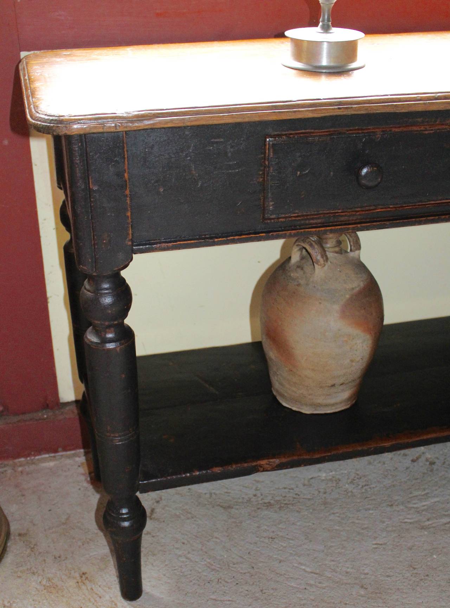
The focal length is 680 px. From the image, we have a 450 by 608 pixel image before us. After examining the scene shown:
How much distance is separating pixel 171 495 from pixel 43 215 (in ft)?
2.04

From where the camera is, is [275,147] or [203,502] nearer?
[275,147]

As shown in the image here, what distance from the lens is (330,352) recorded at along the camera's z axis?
1202 mm

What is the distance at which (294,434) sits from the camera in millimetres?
1200

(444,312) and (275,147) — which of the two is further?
(444,312)

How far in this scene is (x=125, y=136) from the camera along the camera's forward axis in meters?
0.80

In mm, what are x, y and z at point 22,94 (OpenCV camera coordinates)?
(-328, -339, 1107)

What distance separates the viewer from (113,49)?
1.15 metres

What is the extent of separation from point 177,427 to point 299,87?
2.08 feet

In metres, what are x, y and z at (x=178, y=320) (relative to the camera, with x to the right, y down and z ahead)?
(-0.10, 0.04, 1.50)

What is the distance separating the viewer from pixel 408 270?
5.20 feet

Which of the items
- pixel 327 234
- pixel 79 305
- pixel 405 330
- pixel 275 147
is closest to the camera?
pixel 275 147

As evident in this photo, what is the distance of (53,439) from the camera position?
59.3 inches

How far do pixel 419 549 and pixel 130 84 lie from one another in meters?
0.96

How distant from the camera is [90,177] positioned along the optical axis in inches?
31.7

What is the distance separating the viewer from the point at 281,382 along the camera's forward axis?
128cm

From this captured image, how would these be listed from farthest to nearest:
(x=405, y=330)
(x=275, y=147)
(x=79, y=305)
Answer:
(x=405, y=330) > (x=79, y=305) > (x=275, y=147)

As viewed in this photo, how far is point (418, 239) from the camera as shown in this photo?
1555mm

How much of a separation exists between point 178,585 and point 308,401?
0.40m

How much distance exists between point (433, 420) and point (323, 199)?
541mm

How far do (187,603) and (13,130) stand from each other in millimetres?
883

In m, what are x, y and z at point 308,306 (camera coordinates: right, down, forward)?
(0.14, 0.00, 1.18)

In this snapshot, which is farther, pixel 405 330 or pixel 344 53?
pixel 405 330
